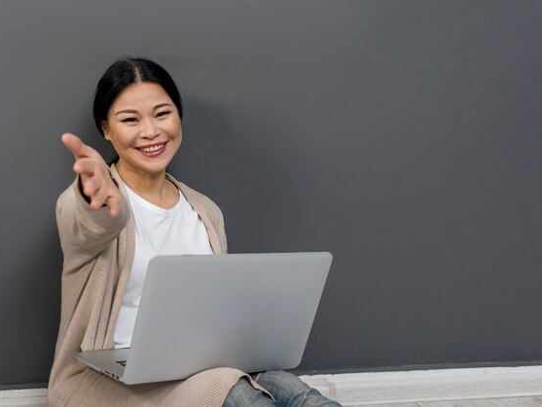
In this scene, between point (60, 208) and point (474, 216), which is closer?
point (60, 208)

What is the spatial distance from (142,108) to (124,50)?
278mm

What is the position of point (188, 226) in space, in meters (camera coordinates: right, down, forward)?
(-0.18, 0.05, 1.71)

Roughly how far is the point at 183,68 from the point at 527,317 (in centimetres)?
119

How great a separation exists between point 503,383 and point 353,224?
2.11ft

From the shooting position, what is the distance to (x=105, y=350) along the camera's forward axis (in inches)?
58.3

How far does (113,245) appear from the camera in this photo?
1.49m

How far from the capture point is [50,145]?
5.95 feet

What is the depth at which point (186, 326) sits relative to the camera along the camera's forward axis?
4.11 ft

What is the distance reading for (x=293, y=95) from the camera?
6.58 feet

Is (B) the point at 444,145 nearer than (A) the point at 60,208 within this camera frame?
No

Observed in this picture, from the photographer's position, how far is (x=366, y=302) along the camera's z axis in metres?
2.10

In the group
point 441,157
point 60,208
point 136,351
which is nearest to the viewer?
point 136,351

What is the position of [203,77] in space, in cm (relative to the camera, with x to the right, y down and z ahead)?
(-17, -31, 193)

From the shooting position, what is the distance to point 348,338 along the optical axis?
210 centimetres

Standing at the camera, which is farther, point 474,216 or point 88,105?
point 474,216

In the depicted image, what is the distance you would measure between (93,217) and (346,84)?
96 cm

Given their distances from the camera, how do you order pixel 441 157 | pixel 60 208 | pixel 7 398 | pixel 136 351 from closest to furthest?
1. pixel 136 351
2. pixel 60 208
3. pixel 7 398
4. pixel 441 157

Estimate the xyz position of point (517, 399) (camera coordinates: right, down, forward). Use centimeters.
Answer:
(70, 56, 223)

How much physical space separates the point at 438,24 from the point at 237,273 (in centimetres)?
114

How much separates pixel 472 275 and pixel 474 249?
0.07 m

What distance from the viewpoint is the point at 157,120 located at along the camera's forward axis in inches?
65.9

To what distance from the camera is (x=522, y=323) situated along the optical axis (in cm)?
223
